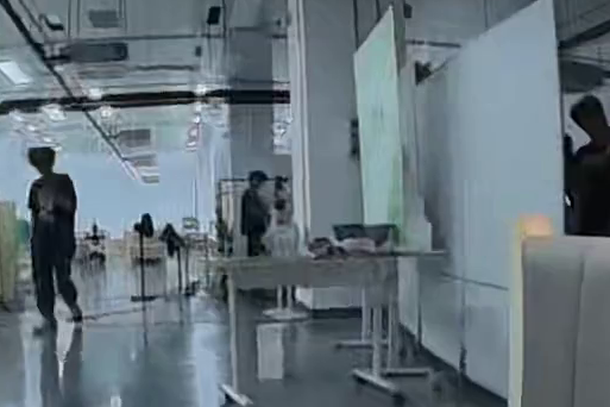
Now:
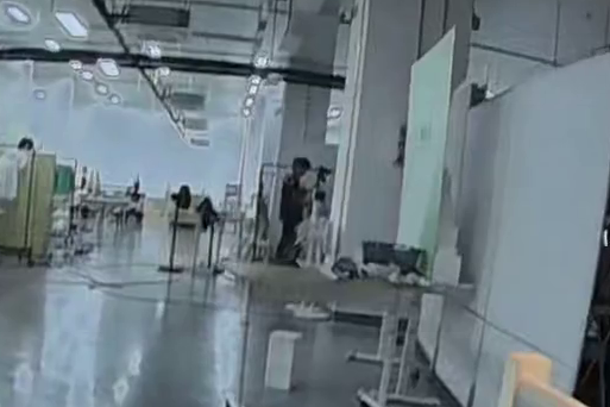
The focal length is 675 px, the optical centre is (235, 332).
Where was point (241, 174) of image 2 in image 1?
[196, 205]
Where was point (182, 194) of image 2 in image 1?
[144, 223]
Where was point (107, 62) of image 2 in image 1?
[51, 108]
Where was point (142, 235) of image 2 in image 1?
[107, 274]
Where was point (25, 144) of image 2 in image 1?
out of view
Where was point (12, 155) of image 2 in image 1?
out of view
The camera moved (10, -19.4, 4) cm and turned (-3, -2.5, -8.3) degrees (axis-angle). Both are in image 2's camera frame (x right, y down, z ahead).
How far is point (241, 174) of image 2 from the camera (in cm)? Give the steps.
Same point in image 1: (196, 205)
Lens distortion: small
Without the rotation = (196, 205) rotated by (3, 2.5, 8.3) degrees = (247, 166)
Shift in y = 166 - 174 = -8 px, too small to triangulate
Depth by eye ~ 698.9 cm
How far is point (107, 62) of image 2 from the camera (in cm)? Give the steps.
Same point in image 1: (51, 108)
Lens distortion: too large to triangulate
Depth by eye ~ 679.2 cm
